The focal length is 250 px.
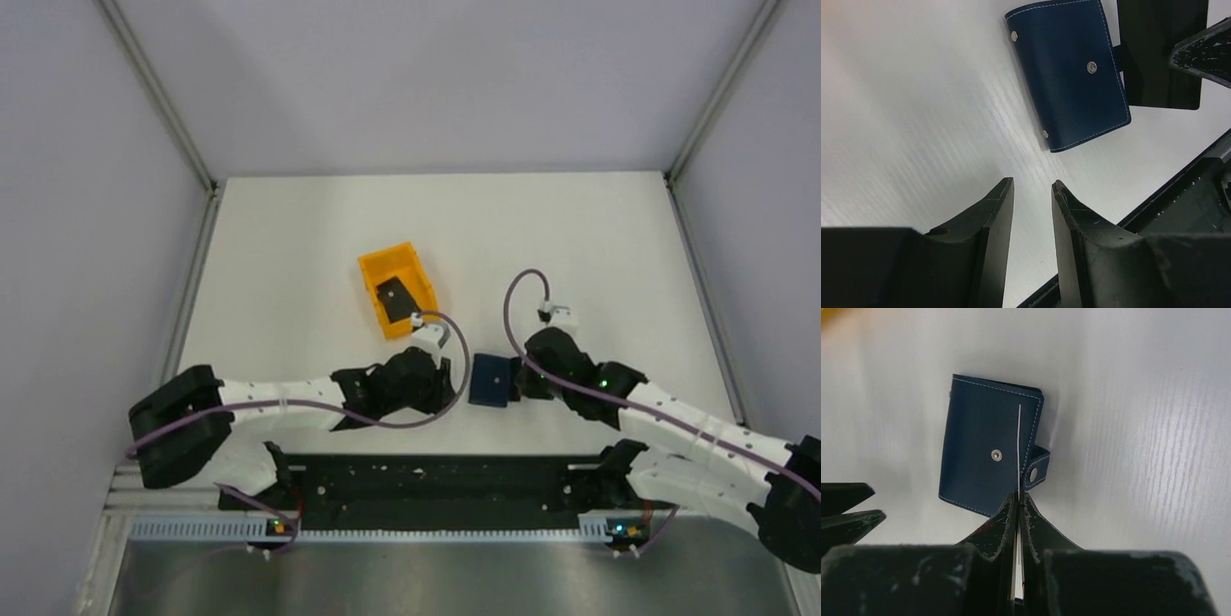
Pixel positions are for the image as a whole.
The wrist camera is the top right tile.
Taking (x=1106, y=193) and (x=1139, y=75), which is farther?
(x=1106, y=193)

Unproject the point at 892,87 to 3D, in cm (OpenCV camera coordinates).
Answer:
(-8.7, -4.2, 15.8)

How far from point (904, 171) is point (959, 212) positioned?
4.6 centimetres

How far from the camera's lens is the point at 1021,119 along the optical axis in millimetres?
191

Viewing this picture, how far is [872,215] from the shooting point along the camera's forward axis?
0.159m

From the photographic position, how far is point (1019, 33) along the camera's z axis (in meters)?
0.173

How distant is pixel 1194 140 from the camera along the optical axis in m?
0.263

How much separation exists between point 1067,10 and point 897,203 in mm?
177

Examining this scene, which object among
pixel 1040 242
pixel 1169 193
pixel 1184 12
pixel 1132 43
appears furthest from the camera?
pixel 1169 193

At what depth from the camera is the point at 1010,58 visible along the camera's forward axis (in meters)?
0.184

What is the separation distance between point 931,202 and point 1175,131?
237 mm

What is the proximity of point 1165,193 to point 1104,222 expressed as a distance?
205 millimetres

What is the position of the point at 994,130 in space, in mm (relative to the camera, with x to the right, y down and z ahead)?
(-25, -17, 184)

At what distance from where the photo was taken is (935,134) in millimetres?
169

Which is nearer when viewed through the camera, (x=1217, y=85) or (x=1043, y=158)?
(x=1043, y=158)

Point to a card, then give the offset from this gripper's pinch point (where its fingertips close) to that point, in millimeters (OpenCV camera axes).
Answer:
(1157,64), offset (87, -81, 21)

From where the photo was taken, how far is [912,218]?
0.168 m

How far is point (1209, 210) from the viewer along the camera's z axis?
0.903 feet
